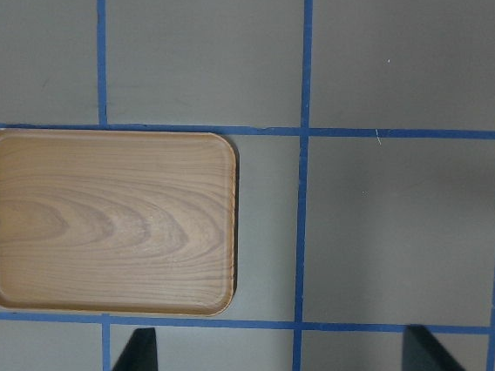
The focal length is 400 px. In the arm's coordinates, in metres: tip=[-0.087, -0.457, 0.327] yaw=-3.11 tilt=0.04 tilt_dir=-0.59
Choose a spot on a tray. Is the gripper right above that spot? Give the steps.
Tray: pixel (105, 220)
Spot straight below the gripper: (264, 215)
Error right in the picture: about -0.198 m
Error up in the picture: about -0.005 m
Picture right, in the arm's axes = (cos(yaw), sin(yaw)) = (cos(-3.11), sin(-3.11)) = (-1.000, -0.032)
Picture up, in the arm's axes = (-sin(yaw), cos(yaw)) = (0.032, -1.000)
Move = error right * picture right + error up * picture up = -0.198 * (-1.000, -0.032) + (-0.005) * (0.032, -1.000) = (0.198, 0.011) m
Target = tip + move = (-0.087, -0.457) + (0.198, 0.011) = (0.111, -0.446) m
Length of the move = sqrt(0.198^2 + 0.011^2) = 0.198 m
Lined up (within 0.02 m)? 0.198 >= 0.02, so no
